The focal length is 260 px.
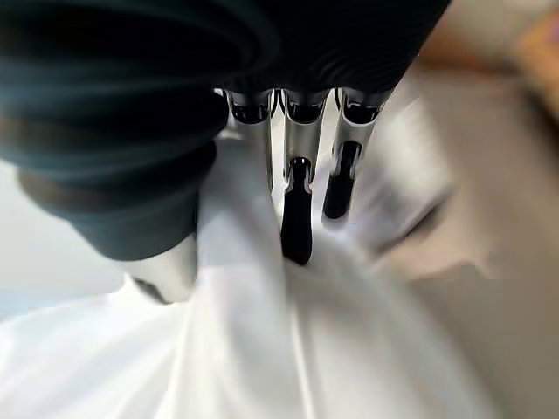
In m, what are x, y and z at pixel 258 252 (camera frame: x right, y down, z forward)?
(-0.004, 0.011, 0.085)

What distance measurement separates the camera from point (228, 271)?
0.084m

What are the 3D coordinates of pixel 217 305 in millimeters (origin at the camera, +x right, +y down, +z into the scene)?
(-17, 27, 83)

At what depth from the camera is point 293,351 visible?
0.105 m

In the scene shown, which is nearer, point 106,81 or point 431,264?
point 106,81

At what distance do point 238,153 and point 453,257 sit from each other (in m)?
0.249

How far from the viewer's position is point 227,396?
0.098 metres

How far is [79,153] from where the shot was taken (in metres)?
0.048

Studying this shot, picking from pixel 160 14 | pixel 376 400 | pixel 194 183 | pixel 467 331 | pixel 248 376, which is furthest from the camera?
pixel 467 331

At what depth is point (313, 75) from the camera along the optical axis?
6.9 centimetres

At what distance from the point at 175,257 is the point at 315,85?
2.50 inches

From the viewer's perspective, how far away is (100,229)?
0.200 feet

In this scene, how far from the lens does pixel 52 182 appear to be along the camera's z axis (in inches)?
2.07

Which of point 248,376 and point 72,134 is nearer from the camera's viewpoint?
point 72,134

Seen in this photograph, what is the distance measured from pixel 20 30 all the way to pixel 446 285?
0.962 feet

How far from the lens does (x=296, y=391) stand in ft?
0.367

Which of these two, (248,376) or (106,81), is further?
(248,376)

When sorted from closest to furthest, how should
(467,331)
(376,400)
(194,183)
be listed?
(194,183), (376,400), (467,331)

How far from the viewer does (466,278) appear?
0.239 meters

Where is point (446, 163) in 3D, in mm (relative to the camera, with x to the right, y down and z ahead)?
(178, -57, 270)

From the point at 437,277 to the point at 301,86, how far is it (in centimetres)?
23.9

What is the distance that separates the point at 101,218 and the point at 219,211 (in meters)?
0.031

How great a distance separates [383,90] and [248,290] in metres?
0.075
